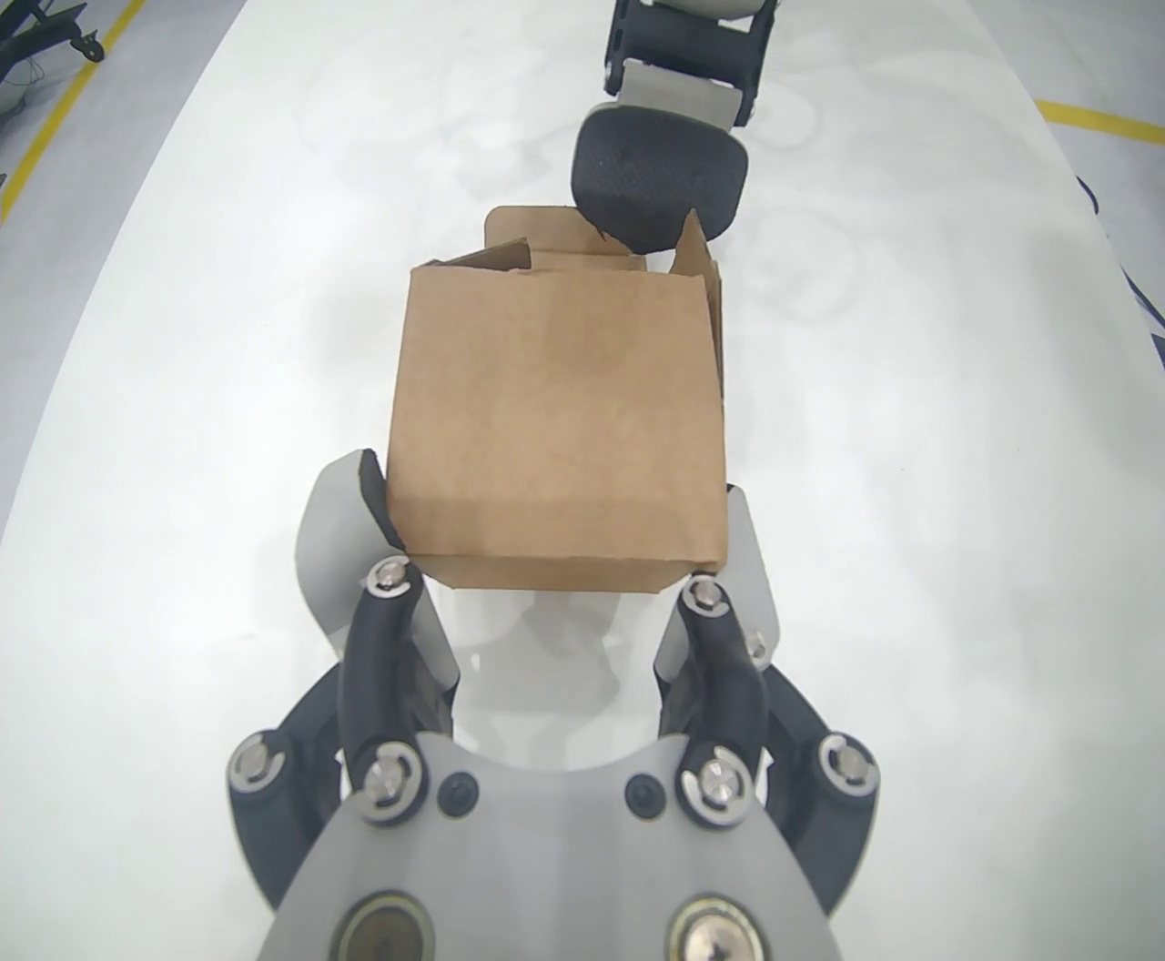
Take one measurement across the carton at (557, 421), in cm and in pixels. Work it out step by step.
True size ≈ 8.0 cm
Edges: (392, 416), (723, 427)
Size in the image = √((723 - 392)² + (427 - 416)²) = 331 px
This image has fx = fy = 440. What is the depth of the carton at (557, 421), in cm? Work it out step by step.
Distance from the camera = focal length · true size / size in the image = 440 · 8.0 / 331 = 10.6 cm
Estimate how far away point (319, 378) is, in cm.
20.1
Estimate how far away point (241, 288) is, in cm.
21.6
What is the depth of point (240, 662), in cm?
16.5
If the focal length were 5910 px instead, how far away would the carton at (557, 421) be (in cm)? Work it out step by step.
Distance from the camera = focal length · true size / size in the image = 5910 · 8.0 / 331 = 142.8 cm
